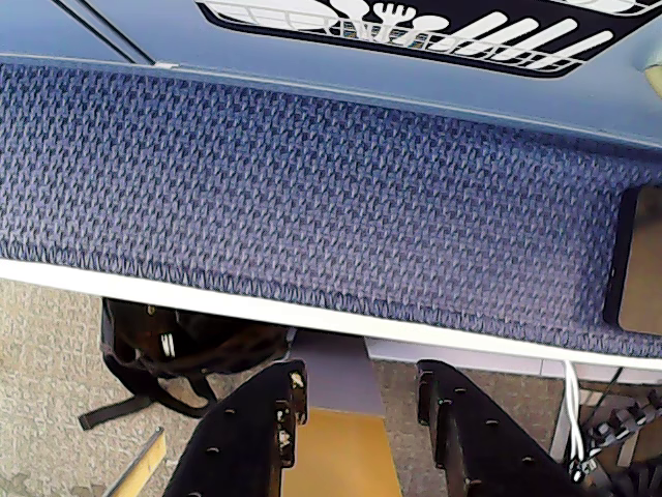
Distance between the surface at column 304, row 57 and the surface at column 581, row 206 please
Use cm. They're about 14.1cm apart.
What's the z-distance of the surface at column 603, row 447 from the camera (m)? Approximately 0.531m.
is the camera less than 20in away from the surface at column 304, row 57 Yes.
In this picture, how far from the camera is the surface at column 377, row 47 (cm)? Looks like 23.3cm.
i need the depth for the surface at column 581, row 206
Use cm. Estimated at 30.2cm.
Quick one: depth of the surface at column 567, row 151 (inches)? Somewhere near 11.8in.
